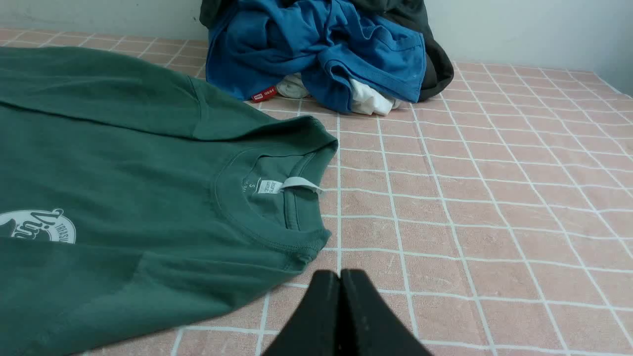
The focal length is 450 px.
Question: Where along the depth axis is the point at (138, 153), counting from the camera, in mm? Digits only.
Answer: 422

Question: Where along the depth axis is the collar at (296, 233), counting from the camera, in mm? Digits only.
Answer: 352

Question: Where along the depth axis is the point at (595, 240), counting from the camera, in mm? Digits only.
Answer: 381

Question: Where along the depth axis is the point at (248, 66), counting from the camera, in mm? Digits only.
Answer: 534

Question: Where along the depth axis is the point at (457, 170), counting from the camera, in mm? Digits only.
Answer: 457

Question: Where along the depth axis is the point at (456, 134), counting from the camera, in mm? Digits only.
Answer: 525

Question: Give me the range from the camera to the point at (202, 200). Give it in mm. Digits only.
Answer: 382

